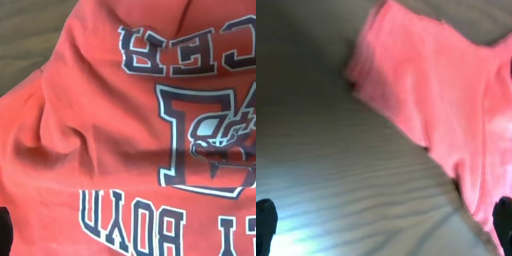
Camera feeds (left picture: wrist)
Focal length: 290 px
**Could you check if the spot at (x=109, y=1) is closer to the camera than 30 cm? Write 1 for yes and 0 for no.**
1

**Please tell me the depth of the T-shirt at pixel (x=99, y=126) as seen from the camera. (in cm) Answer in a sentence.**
The depth of the T-shirt at pixel (x=99, y=126) is 22.2 cm.

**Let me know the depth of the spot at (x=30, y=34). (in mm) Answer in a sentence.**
The distance between the lens and the spot at (x=30, y=34) is 262 mm.

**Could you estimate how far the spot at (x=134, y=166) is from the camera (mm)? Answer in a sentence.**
The estimated depth of the spot at (x=134, y=166) from the camera is 213 mm.

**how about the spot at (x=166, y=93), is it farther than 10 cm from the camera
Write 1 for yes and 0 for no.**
1

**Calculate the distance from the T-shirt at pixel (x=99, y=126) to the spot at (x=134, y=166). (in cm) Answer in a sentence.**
The 3D distance between the T-shirt at pixel (x=99, y=126) and the spot at (x=134, y=166) comes to 4.1 cm.

